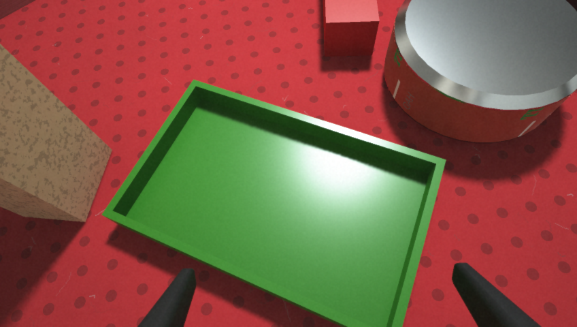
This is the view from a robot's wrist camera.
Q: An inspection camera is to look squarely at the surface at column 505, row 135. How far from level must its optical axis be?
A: 0 degrees
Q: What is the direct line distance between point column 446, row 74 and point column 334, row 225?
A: 3.1 inches
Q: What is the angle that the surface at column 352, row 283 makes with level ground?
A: 0 degrees
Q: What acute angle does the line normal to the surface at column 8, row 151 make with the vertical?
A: 90 degrees
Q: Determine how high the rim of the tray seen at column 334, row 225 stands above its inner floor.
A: 0.4 inches
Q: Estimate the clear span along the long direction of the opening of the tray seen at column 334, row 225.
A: 4.8 inches
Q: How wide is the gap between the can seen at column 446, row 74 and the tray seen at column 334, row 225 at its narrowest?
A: 0.7 inches
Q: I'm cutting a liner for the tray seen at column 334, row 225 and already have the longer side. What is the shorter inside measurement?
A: 2.8 inches
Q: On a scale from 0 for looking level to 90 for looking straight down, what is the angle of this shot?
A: 63 degrees
